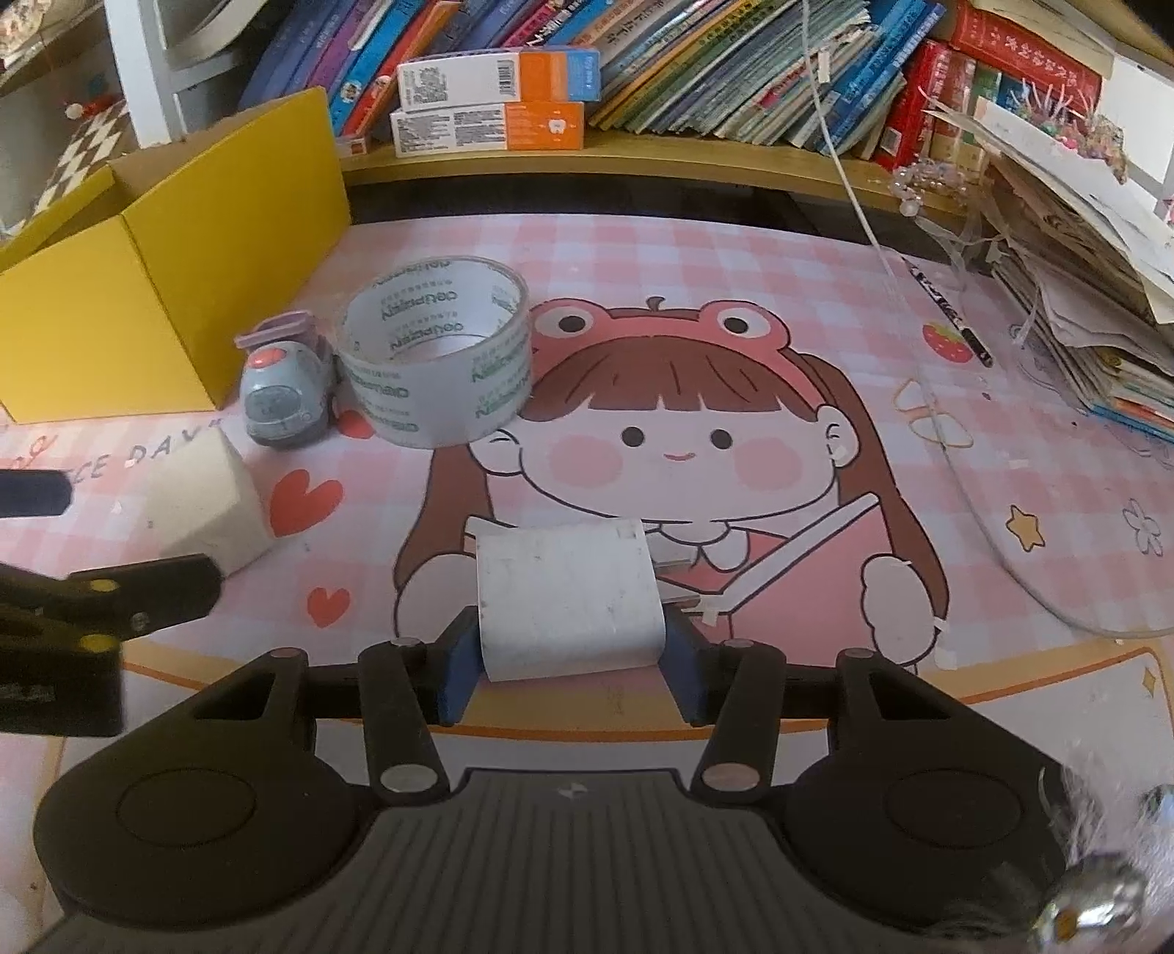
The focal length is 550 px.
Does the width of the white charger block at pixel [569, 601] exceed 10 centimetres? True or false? false
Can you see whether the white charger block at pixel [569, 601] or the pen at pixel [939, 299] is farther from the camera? pen
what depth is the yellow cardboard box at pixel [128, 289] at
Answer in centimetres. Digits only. 17.5
